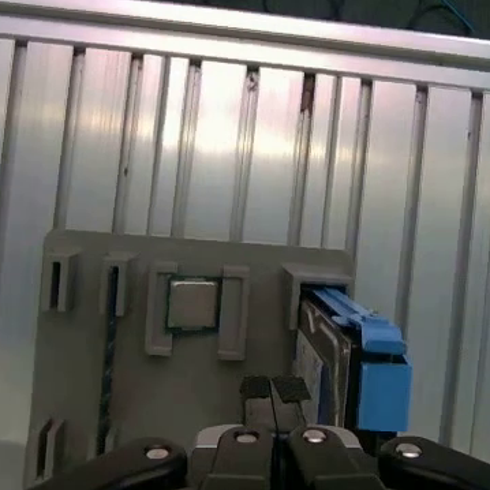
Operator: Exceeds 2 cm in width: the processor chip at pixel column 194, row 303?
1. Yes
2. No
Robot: 1.
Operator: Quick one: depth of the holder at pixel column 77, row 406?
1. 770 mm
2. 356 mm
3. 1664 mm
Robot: 2.
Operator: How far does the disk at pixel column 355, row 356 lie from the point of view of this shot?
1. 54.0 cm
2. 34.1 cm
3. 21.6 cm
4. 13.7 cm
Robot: 3.
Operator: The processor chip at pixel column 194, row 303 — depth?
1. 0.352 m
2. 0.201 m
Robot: 1.
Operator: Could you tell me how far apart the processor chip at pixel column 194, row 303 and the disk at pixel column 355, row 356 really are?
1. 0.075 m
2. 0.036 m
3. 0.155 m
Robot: 3.
